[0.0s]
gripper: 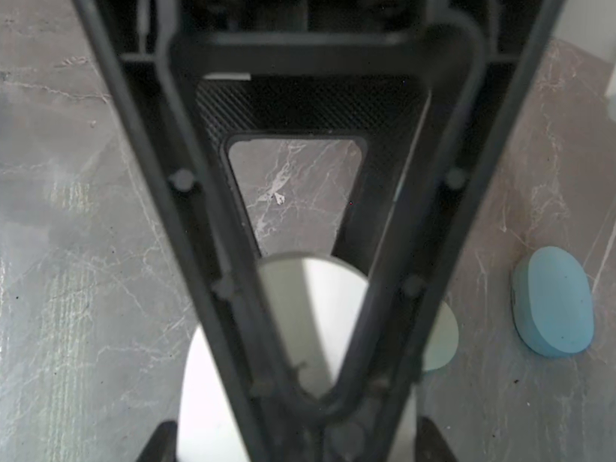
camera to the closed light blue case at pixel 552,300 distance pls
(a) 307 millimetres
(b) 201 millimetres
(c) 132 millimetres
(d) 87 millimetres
(a) 307 millimetres
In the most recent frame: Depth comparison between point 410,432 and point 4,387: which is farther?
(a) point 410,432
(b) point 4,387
(b) point 4,387
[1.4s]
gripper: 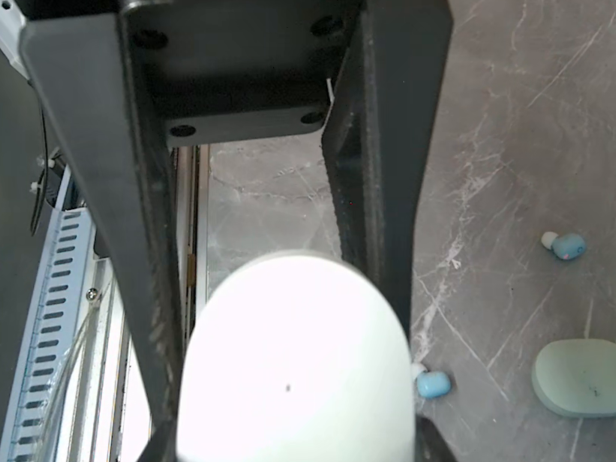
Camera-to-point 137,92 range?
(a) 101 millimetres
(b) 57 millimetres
(a) 101 millimetres
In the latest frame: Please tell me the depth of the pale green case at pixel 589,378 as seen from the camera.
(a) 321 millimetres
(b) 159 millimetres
(a) 321 millimetres
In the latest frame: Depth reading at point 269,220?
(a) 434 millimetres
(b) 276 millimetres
(a) 434 millimetres
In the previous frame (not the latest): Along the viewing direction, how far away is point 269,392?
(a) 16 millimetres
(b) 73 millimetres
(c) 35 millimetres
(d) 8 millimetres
(b) 73 millimetres
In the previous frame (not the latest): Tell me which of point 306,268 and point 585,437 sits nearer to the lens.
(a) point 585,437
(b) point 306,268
(b) point 306,268
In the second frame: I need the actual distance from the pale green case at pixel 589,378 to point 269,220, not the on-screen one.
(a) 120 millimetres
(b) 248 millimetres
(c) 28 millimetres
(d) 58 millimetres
(b) 248 millimetres
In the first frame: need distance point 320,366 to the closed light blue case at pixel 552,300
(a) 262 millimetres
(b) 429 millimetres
(a) 262 millimetres
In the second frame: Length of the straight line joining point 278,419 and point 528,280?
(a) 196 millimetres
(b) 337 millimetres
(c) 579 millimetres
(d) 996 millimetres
(b) 337 millimetres
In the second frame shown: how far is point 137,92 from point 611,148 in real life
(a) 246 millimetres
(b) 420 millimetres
(b) 420 millimetres
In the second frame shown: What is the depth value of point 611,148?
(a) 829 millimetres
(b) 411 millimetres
(b) 411 millimetres
